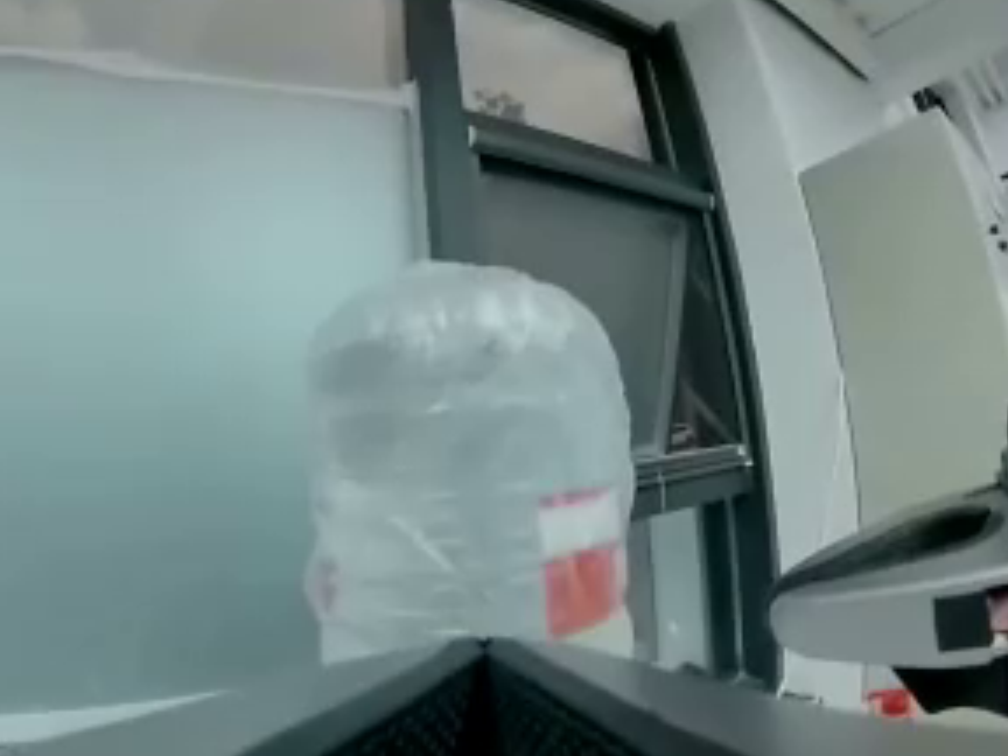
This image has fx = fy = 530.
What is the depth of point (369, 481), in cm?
34.5
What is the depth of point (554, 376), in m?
0.38
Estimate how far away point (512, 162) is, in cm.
117.3
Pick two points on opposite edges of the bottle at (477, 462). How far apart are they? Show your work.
Physical span ≈ 24.9 cm
Endpoints: (313, 462), (631, 462)
Span in pixels = 631 - 313 = 318 px
